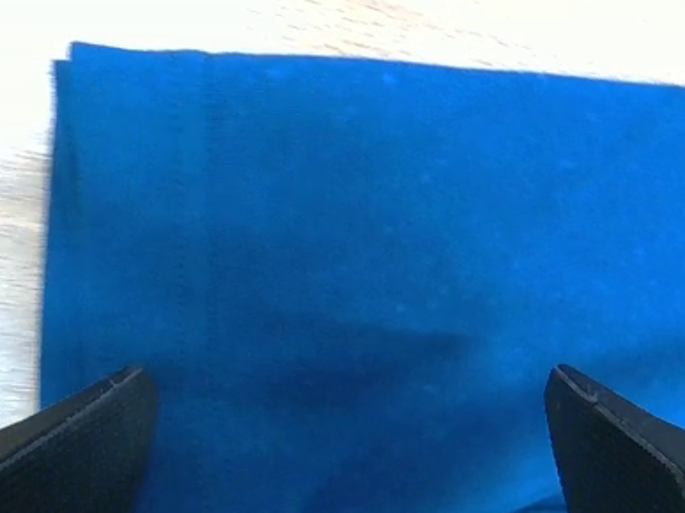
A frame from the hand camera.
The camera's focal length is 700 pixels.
Looking at this photo, what's the depth of pixel x=354, y=428?
A) 80 mm
B) 333 mm
C) 164 mm
D) 39 mm
C
Looking at this photo, what's the depth of pixel x=315, y=190?
A) 290 mm
B) 542 mm
C) 156 mm
C
Looking at this photo, what's the depth of pixel x=13, y=448?
A) 98 mm
B) 162 mm
A
Looking at this photo, what's the depth of pixel x=549, y=459?
A) 87 mm
B) 170 mm
B
Looking at this photo, what's the depth of pixel x=61, y=177?
A) 148 mm
B) 42 mm
C) 278 mm
D) 78 mm
A
Looking at this photo, what's the depth of pixel x=232, y=356?
A) 323 mm
B) 156 mm
C) 464 mm
D) 225 mm
B
